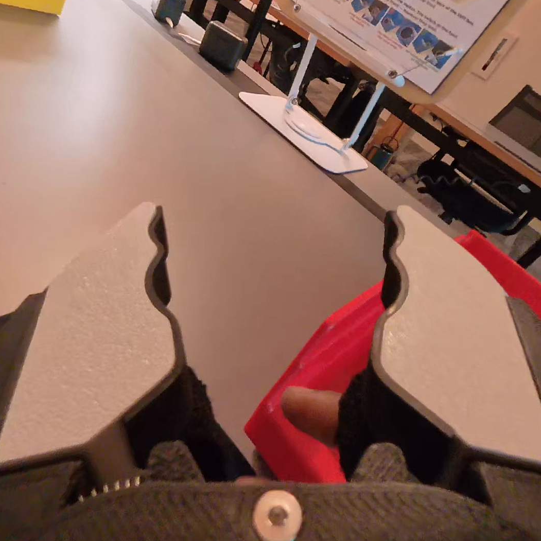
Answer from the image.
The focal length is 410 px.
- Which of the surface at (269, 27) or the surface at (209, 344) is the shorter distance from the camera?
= surface at (209, 344)
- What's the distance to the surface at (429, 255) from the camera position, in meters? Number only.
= 0.102
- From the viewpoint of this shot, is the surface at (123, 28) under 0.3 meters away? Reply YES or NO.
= NO
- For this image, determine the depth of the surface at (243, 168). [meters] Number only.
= 0.497
